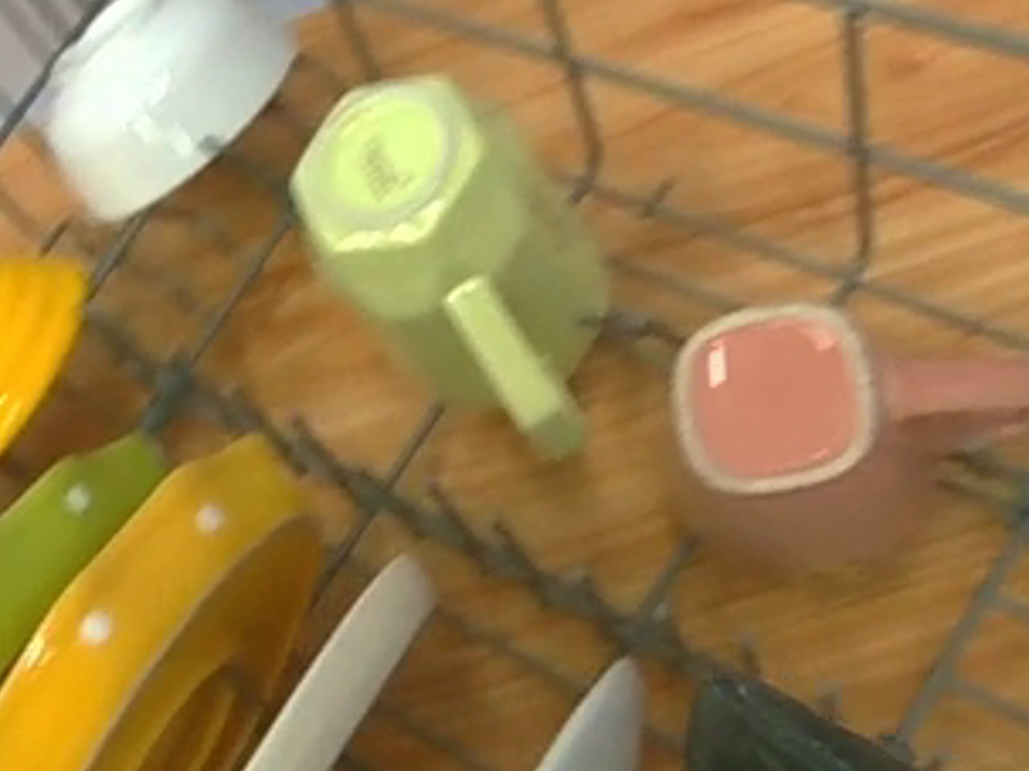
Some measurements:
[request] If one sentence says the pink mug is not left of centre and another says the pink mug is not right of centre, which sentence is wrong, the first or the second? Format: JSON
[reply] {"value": "the second"}
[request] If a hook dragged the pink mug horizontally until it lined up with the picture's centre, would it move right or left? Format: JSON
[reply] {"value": "left"}
